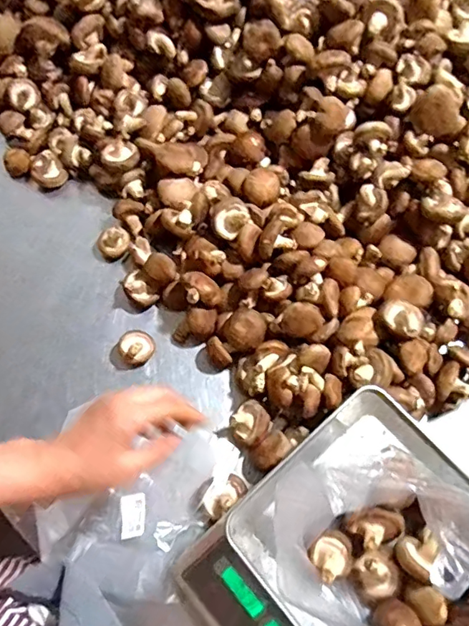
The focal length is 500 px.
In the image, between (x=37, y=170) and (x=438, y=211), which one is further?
(x=37, y=170)

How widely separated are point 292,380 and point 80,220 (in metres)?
0.414

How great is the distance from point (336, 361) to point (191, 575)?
0.297 meters

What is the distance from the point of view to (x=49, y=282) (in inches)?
28.12

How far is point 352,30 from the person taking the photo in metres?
0.660

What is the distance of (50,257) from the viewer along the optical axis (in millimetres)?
730

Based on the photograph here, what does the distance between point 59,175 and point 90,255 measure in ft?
0.461

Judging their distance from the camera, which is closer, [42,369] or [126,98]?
[42,369]

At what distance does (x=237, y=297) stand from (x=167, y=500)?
27.7 centimetres

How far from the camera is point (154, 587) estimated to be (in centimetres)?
57.5

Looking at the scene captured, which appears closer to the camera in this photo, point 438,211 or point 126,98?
point 438,211

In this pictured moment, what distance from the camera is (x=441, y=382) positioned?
0.637 meters

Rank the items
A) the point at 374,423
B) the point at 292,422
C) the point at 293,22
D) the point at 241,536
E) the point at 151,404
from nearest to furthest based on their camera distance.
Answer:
1. the point at 151,404
2. the point at 241,536
3. the point at 374,423
4. the point at 292,422
5. the point at 293,22

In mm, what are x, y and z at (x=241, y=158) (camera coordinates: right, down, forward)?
(11, -234, 755)

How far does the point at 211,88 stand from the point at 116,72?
0.471 feet

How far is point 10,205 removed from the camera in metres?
0.759

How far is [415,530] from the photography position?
0.516m

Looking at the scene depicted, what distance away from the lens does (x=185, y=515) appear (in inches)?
23.50

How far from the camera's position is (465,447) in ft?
2.514

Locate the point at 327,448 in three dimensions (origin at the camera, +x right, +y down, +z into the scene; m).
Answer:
(0.102, 0.149, 0.552)

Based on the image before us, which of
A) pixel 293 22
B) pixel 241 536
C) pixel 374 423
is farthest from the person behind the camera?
pixel 293 22

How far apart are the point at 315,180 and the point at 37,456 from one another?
1.712ft

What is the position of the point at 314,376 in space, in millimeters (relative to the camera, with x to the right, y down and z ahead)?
(98, 78, 609)
